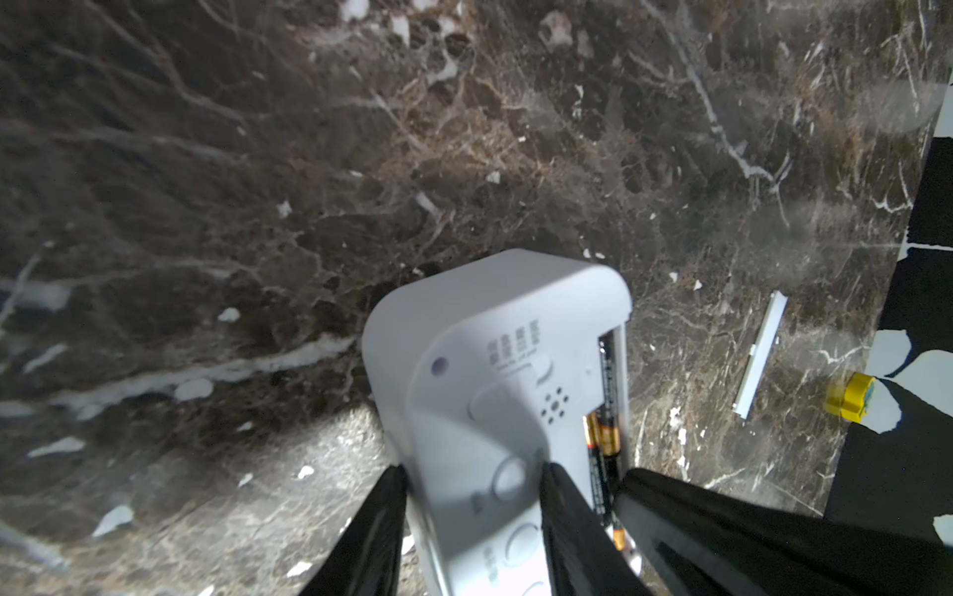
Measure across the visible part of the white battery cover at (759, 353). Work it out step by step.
Actual size ≈ 9.7 cm
Opposite edges: (738, 414), (781, 292)
Size in pixels = √((781 − 738)² + (414 − 292)²) = 129 px
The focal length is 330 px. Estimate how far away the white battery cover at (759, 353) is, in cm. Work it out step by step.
Distance = focal length × actual size ÷ size in pixels = 330 × 9.7 ÷ 129 = 24.8 cm
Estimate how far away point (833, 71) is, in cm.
25.0
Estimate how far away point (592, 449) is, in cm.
10.7
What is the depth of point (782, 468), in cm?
34.7
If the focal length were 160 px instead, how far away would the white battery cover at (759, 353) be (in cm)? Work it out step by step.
Distance = focal length × actual size ÷ size in pixels = 160 × 9.7 ÷ 129 = 12.0 cm
